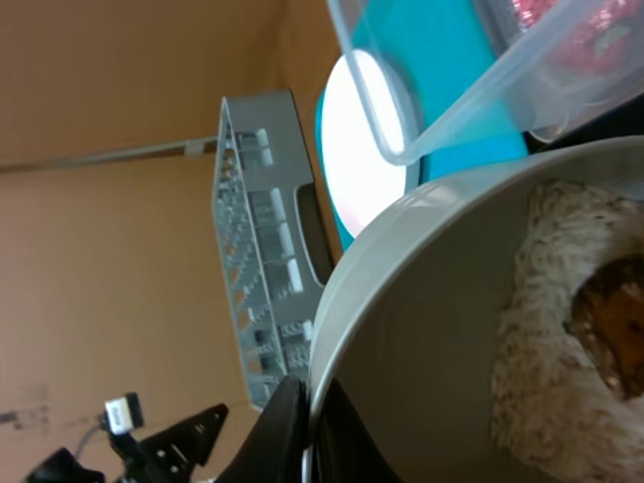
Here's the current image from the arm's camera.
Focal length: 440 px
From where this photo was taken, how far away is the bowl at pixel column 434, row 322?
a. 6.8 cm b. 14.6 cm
b
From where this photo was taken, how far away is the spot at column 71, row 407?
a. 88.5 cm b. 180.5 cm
a
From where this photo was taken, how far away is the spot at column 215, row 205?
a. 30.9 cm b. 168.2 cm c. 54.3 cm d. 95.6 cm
d
